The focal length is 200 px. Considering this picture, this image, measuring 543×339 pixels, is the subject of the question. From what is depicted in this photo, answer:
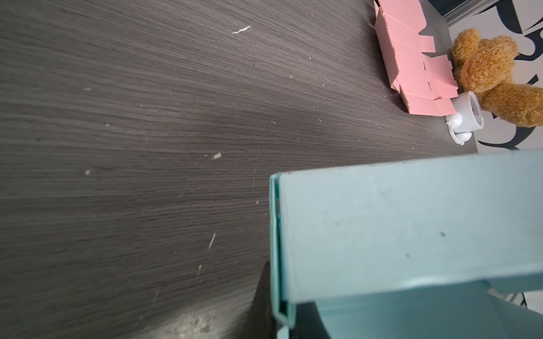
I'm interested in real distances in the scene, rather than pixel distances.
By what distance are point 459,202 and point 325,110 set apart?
0.174 meters

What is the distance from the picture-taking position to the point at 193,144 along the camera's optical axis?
14.5 cm

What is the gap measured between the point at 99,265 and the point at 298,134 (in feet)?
0.549

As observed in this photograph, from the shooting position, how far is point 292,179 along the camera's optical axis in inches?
2.85

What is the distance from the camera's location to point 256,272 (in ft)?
0.506

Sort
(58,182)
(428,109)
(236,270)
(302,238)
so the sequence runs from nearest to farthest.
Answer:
(302,238), (58,182), (236,270), (428,109)

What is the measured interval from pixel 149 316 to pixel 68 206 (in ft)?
0.238

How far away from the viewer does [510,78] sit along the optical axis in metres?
0.407

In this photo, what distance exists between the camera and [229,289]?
0.469ft

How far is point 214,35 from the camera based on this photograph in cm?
16.5

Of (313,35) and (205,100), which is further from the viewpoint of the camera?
(313,35)

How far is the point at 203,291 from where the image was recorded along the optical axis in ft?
0.443

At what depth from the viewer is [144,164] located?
12.9 cm

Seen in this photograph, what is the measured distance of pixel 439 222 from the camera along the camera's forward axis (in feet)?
0.199

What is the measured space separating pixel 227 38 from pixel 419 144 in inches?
13.53

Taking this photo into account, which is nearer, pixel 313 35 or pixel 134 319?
pixel 134 319

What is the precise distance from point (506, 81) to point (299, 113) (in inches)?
21.70

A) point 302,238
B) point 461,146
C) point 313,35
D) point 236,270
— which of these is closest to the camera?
point 302,238

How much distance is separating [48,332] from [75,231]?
4.2 cm

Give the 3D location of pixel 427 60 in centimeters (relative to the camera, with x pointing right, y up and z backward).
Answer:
(34.8, 22.6, -40.7)

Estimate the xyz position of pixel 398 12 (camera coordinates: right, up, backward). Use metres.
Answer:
(0.247, 0.287, -0.356)

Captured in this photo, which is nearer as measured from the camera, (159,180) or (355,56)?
(159,180)

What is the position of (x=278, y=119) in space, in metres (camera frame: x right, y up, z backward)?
(0.008, 0.045, -0.185)
